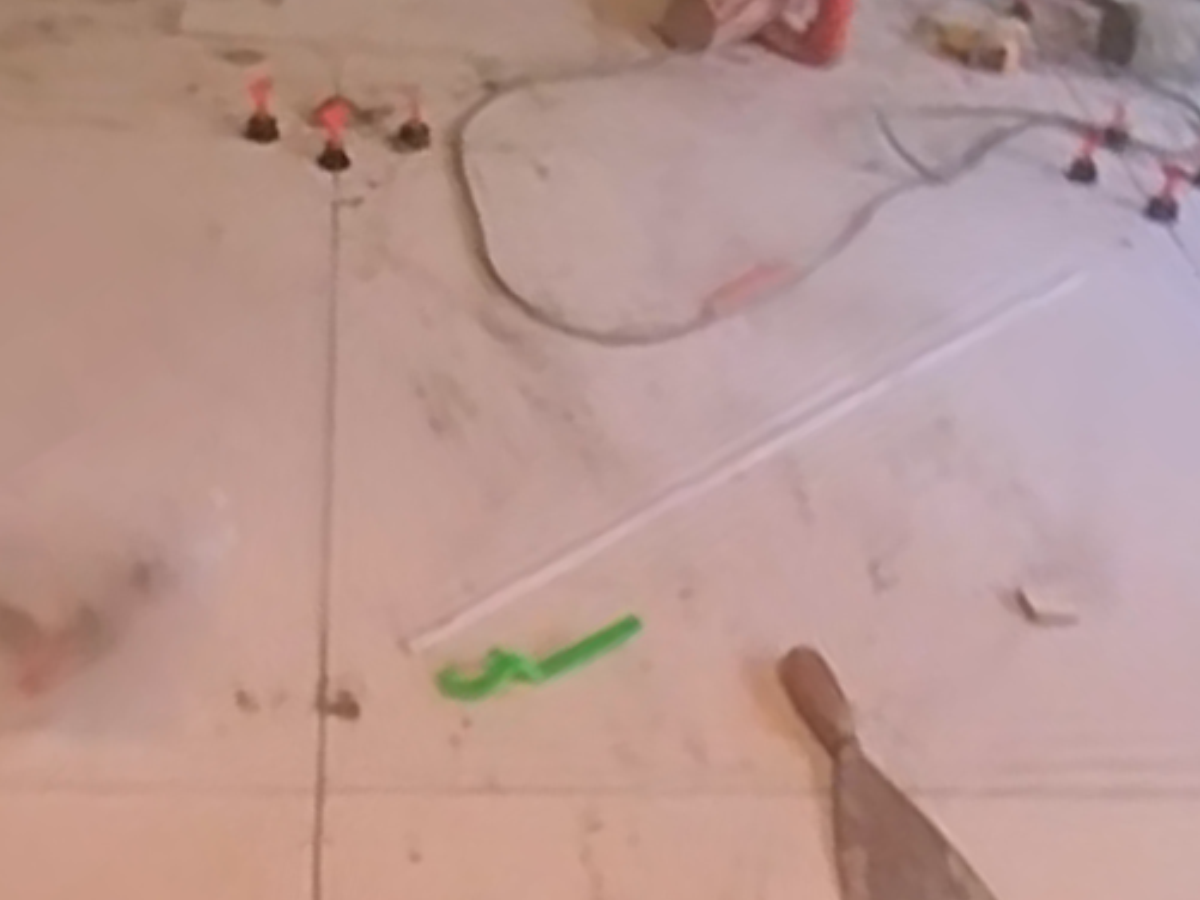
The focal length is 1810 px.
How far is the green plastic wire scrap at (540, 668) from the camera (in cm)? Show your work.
Endpoints: (436, 683), (640, 629)
True size ~ 13.6 cm
Size in the image = sqrt((640 - 436)**2 + (683 - 629)**2) = 211 px
Distance = focal length * true size / size in the image = 1810 * 13.6 / 211 = 116.7 cm
